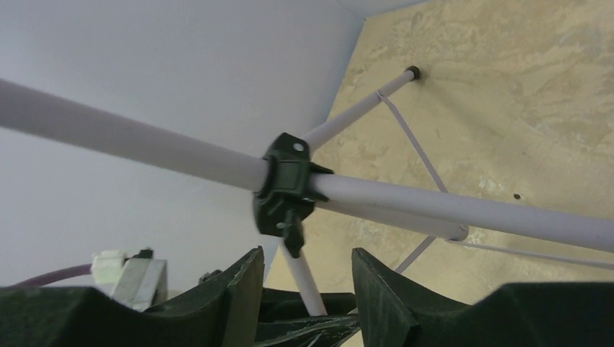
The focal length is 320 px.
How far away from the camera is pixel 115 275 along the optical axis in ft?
0.629

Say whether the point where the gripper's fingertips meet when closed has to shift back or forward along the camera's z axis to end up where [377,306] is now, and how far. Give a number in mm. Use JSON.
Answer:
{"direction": "back", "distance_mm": 60}

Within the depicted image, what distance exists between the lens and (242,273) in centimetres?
10.1

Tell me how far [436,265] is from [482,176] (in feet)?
0.342

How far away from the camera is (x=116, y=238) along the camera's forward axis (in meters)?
0.554

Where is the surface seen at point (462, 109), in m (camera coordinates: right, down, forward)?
(0.171, -0.078, 0.358)

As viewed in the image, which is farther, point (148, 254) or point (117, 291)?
point (148, 254)

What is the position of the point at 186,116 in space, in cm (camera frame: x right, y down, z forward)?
(-21.9, -10.5, 54.4)

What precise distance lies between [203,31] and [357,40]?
29.6 cm

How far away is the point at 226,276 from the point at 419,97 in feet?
1.277

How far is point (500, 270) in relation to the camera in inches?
10.93

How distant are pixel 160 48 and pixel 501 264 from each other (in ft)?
1.799

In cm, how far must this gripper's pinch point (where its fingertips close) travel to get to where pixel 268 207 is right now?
4.4

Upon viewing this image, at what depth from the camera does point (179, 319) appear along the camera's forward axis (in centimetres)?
4.9

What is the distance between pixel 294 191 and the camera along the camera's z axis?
0.539ft

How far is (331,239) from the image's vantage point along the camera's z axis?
1.655 ft

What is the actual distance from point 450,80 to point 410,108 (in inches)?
2.49

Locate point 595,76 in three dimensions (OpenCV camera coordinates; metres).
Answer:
(0.232, -0.082, 0.255)

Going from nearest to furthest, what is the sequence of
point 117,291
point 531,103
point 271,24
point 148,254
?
point 117,291, point 148,254, point 531,103, point 271,24

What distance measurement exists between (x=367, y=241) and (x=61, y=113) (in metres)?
0.372

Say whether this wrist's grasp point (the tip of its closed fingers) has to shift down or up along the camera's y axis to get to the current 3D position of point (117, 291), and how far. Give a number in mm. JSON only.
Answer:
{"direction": "down", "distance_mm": 28}

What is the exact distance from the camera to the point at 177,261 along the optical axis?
611 mm

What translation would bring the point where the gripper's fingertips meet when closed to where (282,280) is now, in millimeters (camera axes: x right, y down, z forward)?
(-57, 165, 467)

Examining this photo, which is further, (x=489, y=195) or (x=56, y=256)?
(x=56, y=256)

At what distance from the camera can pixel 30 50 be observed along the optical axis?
43.8 cm

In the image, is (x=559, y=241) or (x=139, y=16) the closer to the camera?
(x=559, y=241)

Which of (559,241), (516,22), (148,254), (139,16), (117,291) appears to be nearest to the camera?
(559,241)
